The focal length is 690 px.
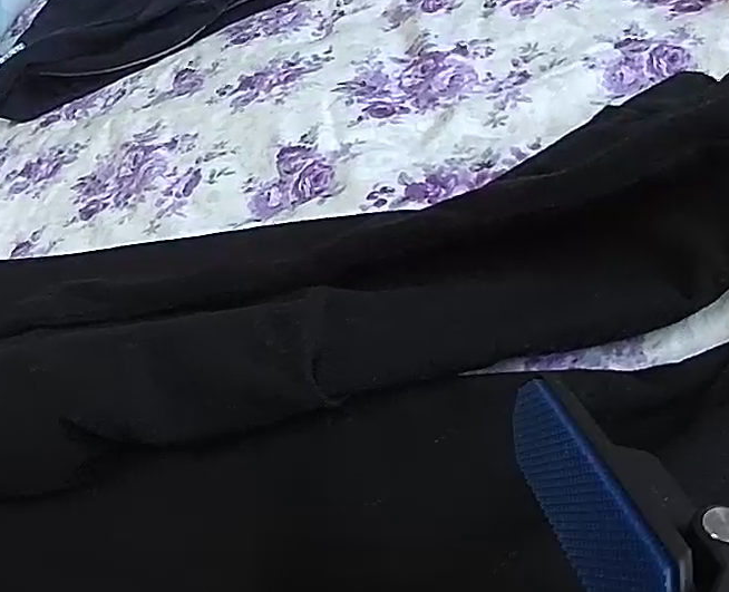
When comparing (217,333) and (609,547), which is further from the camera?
(217,333)

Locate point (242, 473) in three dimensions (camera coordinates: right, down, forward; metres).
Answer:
(-0.032, 0.049, 0.184)

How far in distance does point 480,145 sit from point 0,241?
270 mm

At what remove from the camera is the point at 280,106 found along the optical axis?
1.120ft

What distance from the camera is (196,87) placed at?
1.316 ft

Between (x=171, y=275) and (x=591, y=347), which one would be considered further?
(x=171, y=275)

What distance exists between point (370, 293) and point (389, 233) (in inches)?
0.80

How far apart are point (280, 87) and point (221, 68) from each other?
7.7cm

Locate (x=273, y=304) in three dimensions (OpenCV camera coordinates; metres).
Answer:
(-0.026, 0.003, 0.200)

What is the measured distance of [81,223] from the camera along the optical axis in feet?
1.106

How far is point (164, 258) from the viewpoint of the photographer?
255 millimetres

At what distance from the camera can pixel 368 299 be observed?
0.195 m

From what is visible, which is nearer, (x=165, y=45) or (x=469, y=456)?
(x=469, y=456)

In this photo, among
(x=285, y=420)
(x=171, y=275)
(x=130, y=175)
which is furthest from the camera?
(x=130, y=175)

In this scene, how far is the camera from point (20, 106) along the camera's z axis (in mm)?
471

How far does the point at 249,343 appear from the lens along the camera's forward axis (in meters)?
0.190

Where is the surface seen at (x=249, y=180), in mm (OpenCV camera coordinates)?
(-52, -53, 308)

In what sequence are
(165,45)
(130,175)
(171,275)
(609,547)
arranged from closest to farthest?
1. (609,547)
2. (171,275)
3. (130,175)
4. (165,45)

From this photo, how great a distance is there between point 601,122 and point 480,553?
6.19 inches

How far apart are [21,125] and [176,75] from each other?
149 millimetres

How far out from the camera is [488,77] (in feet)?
1.021

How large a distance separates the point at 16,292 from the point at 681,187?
10.24 inches

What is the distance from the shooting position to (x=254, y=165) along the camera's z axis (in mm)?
312
